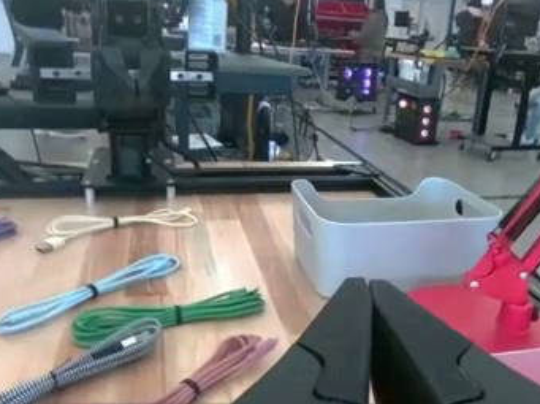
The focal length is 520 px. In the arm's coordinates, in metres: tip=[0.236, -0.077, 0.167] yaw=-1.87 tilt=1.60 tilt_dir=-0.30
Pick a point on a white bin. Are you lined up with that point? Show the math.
White bin: at (407, 240)
Where the gripper would land if lowered vertically: below the picture
Error right in the picture ≈ 0.080 m
Error up in the picture ≈ 0.343 m
Picture right, in the arm's axes = (cos(yaw), sin(yaw)) = (cos(-1.87), sin(-1.87)) = (-0.295, -0.956)
Picture up, in the arm's axes = (-sin(yaw), cos(yaw)) = (0.956, -0.295)
Move = error right × picture right + error up × picture up = 0.080 × (-0.295, -0.956) + 0.343 × (0.956, -0.295) = (0.304, -0.178) m
New position = tip + move = (0.236, -0.077) + (0.304, -0.178) = (0.540, -0.255) m
Length of the move = √(0.304² + (-0.178)²) = 0.352 m
Lined up (within 0.02 m)? 0.352 ≥ 0.02, so no
